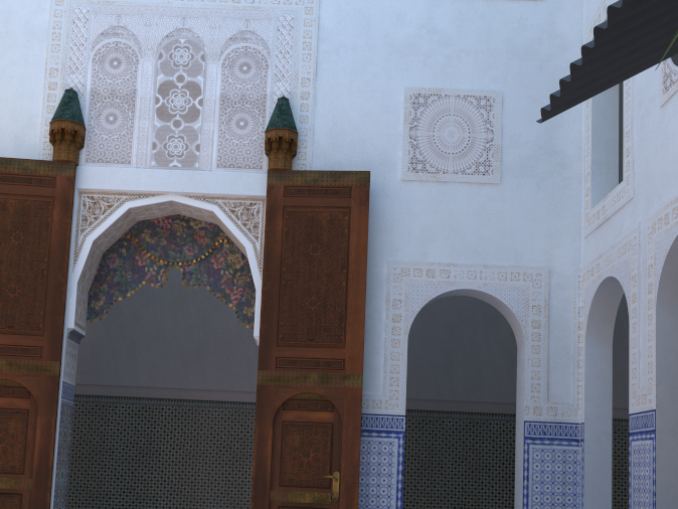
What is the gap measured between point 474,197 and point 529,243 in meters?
0.40

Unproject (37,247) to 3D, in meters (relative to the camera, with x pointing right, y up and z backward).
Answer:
(-1.67, 0.04, -4.85)

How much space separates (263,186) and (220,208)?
270 mm

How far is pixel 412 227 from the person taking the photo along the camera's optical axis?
5059mm

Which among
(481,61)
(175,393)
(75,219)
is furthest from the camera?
(175,393)

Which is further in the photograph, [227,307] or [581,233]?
[227,307]

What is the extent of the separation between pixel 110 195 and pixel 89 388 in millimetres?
2529

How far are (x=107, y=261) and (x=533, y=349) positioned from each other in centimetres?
252

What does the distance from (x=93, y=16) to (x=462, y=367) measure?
385 centimetres

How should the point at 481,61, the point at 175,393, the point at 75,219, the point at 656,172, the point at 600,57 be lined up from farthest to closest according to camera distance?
the point at 175,393
the point at 481,61
the point at 75,219
the point at 656,172
the point at 600,57

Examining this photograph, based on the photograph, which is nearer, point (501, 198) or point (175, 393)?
point (501, 198)

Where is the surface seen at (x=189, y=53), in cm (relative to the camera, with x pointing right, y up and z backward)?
(-87, 115, -525)

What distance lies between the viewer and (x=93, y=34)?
526 centimetres

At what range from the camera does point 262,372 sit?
474 cm

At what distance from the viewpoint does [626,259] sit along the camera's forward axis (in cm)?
435

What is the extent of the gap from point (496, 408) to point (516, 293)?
2.37m

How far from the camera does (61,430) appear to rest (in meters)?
4.73

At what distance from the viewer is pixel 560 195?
5.14m

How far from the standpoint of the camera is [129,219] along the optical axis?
203 inches

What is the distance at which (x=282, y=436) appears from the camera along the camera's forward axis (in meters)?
4.67

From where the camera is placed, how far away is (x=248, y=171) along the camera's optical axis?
509cm

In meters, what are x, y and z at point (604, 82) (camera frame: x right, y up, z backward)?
(0.92, 0.59, -3.26)

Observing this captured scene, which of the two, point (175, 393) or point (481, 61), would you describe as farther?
point (175, 393)
